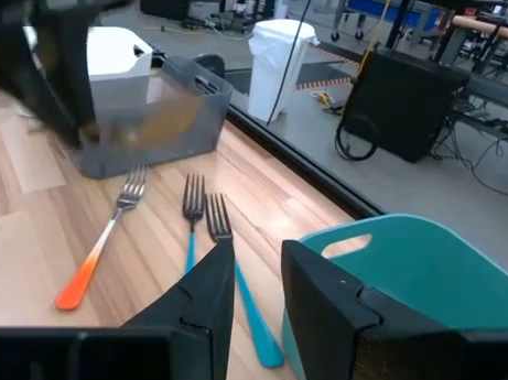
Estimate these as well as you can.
Tell me whether the hand should shift up or down, as the wrist camera sees it, to point at the blue-handled metal fork near (269,354). Tell me briefly.

Down from the camera's view.

